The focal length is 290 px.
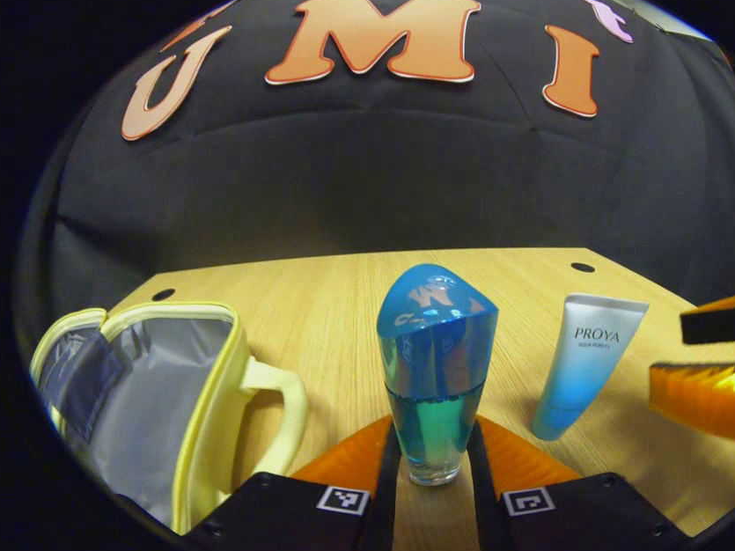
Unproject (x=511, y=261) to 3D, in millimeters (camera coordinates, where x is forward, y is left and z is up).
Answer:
(518, -291, 35)

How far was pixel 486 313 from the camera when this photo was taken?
0.073 meters

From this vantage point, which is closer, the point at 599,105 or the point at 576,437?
the point at 576,437

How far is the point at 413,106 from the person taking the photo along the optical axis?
0.428 m

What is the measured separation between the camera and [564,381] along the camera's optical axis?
127 mm

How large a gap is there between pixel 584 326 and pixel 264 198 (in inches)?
22.11

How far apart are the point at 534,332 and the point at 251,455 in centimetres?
33.9

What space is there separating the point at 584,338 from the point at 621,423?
147 mm

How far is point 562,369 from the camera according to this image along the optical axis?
0.416 ft

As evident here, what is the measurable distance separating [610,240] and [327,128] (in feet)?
2.652

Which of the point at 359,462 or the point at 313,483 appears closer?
the point at 313,483

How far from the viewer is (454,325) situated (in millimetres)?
71

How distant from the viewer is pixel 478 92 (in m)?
0.405

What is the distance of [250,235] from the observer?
56.6 cm

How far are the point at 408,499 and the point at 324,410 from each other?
0.382 feet

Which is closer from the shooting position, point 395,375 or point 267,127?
point 395,375

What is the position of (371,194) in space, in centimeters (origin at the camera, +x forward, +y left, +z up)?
(53.1, -0.3, 17.8)

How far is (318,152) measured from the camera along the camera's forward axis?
0.478 metres

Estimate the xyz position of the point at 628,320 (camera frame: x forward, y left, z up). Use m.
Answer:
(0.099, -0.135, -0.025)

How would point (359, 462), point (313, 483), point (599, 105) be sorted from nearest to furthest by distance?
point (313, 483)
point (359, 462)
point (599, 105)

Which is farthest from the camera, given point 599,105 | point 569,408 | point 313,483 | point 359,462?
point 599,105

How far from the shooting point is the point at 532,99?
1.273 ft

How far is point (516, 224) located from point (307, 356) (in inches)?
21.29
